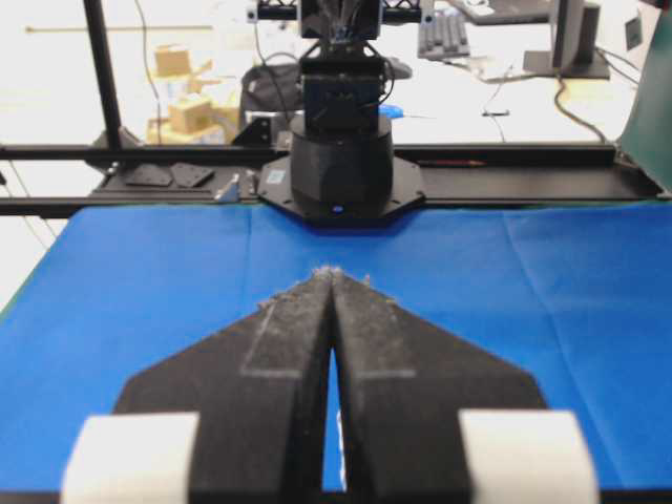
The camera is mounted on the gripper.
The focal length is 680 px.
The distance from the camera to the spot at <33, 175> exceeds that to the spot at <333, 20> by 27.2 cm.
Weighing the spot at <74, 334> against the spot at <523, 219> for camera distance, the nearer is the spot at <74, 334>.
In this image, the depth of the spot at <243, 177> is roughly 87.1 cm.
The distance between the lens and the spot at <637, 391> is 53.7 cm.
